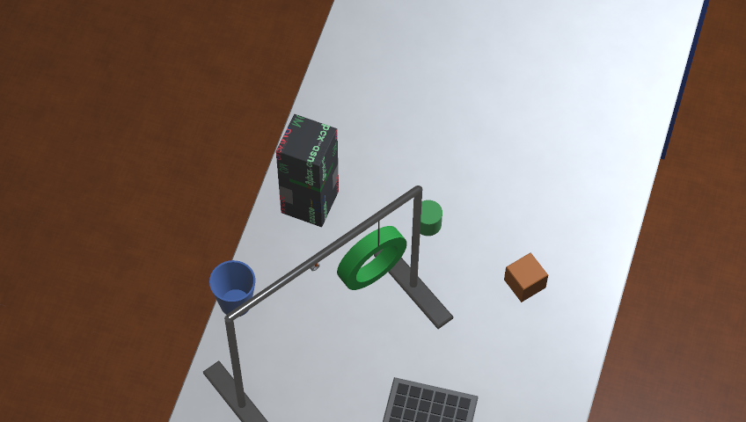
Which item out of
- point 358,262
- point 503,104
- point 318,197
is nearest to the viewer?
point 358,262

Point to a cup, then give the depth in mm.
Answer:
(232, 285), 2861 mm

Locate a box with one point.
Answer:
(308, 170)

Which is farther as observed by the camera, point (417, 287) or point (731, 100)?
point (731, 100)

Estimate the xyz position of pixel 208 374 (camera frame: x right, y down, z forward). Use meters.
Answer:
(-0.249, 0.247, 2.794)

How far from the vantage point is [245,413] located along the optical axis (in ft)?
9.070

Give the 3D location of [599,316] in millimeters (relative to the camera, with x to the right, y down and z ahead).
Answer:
(349, 162, 2856)

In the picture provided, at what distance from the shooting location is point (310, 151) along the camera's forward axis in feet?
9.080

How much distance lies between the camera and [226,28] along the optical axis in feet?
13.341

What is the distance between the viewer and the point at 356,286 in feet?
8.932

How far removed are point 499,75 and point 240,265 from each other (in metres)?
0.570

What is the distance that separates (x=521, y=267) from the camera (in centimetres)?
284.3

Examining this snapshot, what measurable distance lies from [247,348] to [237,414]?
11.3 cm

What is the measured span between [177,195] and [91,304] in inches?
11.79

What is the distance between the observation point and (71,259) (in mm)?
3794

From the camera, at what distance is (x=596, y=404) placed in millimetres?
3646

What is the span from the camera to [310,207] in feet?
9.456

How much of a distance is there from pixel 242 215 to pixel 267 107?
0.267 metres

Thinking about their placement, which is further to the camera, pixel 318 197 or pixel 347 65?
pixel 347 65
